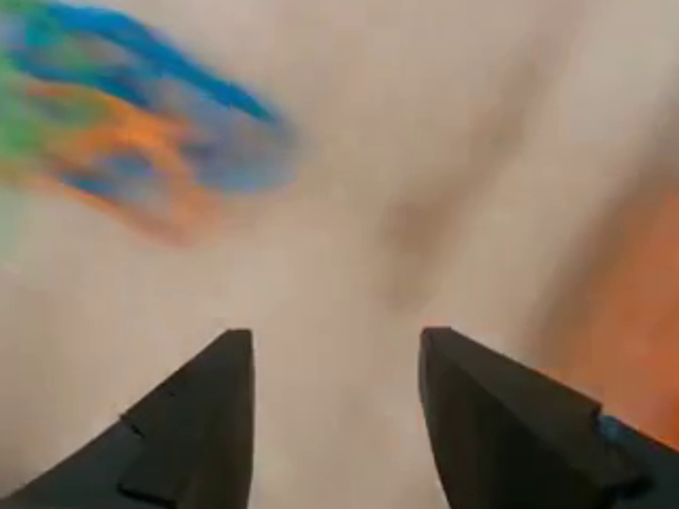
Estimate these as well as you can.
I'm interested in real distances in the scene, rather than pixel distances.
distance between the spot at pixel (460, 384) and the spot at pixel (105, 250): 6.4 in
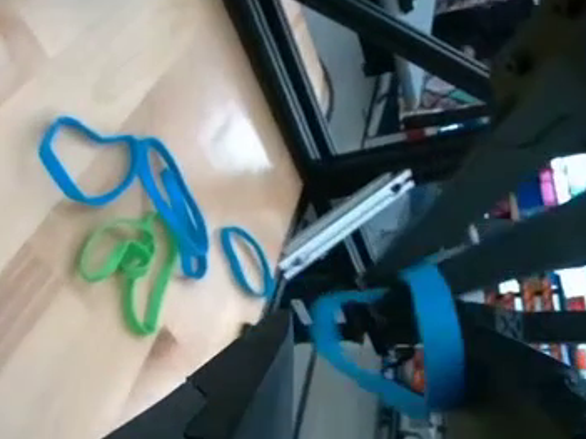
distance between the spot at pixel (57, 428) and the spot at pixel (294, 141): 13.4 in
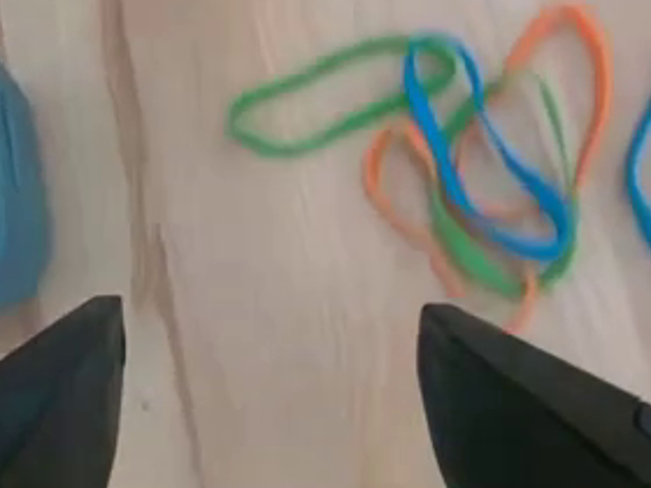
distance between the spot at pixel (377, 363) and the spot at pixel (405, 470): 1.3 in
